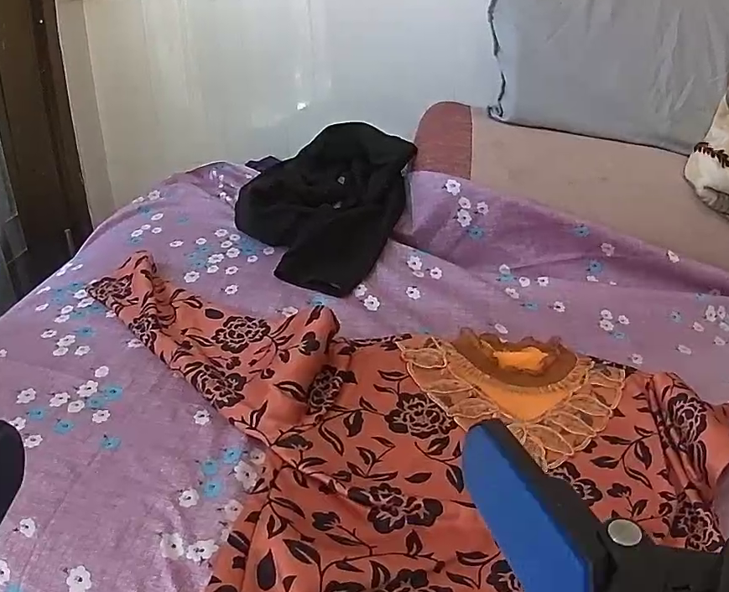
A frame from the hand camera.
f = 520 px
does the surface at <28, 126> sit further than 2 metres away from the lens No.
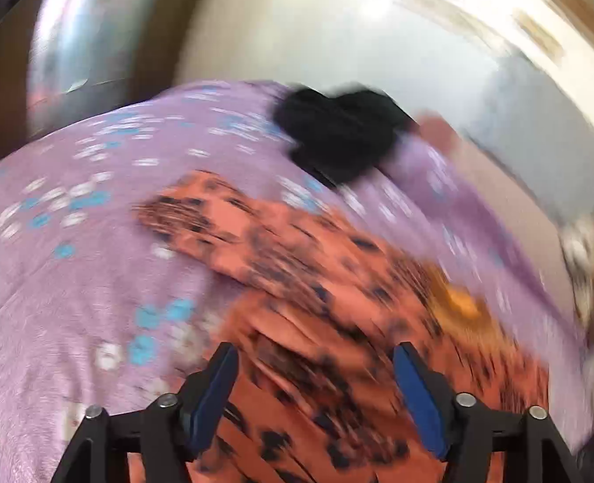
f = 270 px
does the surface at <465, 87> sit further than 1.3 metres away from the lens No.
